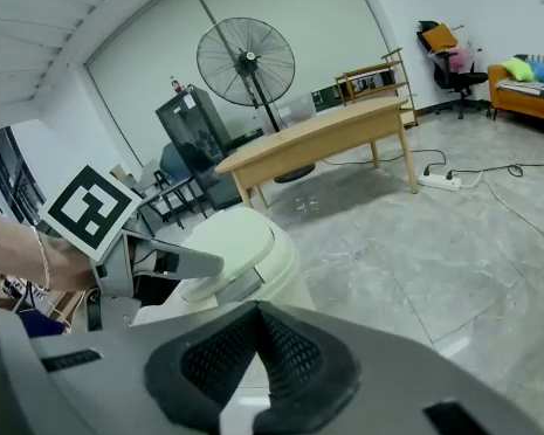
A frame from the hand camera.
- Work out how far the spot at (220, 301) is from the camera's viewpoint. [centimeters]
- 21.1 centimeters
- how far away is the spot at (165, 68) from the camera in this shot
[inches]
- 57.8 inches
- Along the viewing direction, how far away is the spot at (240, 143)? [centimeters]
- 200.7 centimeters
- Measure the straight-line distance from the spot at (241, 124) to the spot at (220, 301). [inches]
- 82.0 inches
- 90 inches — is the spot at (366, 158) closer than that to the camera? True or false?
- True
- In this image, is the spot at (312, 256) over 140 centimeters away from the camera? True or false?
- False
